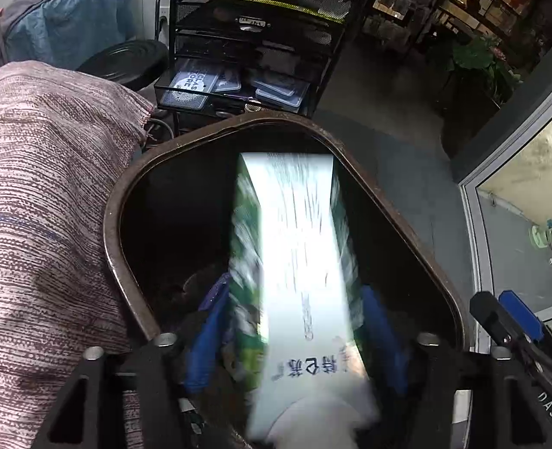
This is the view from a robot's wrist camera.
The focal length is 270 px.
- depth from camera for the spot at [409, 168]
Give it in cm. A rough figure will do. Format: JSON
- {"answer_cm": 122}
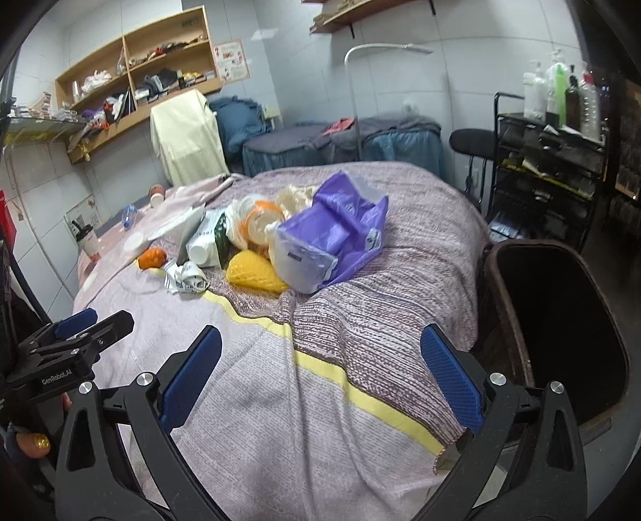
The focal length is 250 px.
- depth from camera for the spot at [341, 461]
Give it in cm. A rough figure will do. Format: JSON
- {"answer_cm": 11}
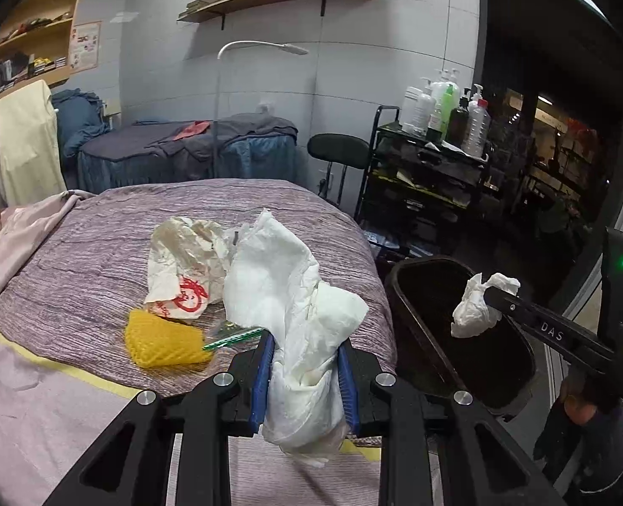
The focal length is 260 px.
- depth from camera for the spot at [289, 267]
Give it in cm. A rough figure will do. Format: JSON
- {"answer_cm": 12}
